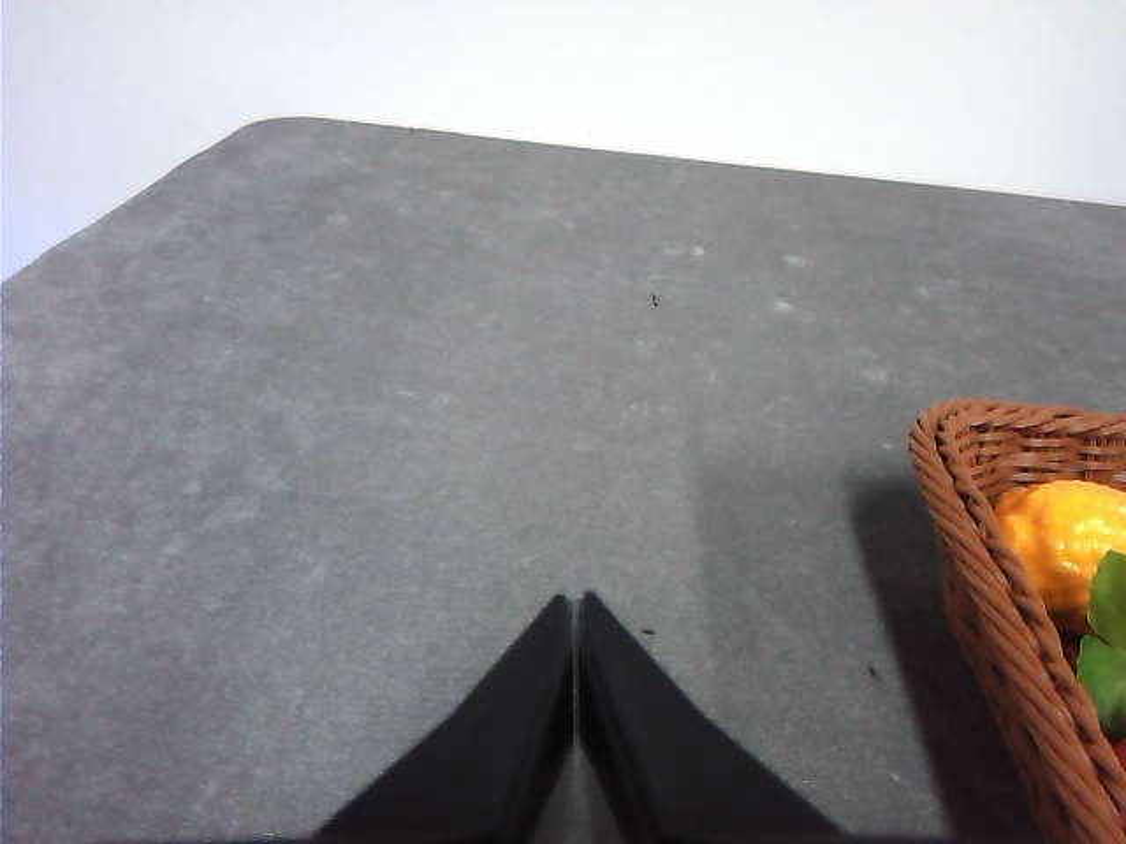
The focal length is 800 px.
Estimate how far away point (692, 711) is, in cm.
9.0
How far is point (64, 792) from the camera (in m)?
0.210
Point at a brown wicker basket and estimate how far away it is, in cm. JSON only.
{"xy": [1014, 663], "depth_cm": 19.5}
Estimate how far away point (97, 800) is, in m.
0.209
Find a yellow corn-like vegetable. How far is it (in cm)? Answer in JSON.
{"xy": [1061, 526], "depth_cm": 24.5}
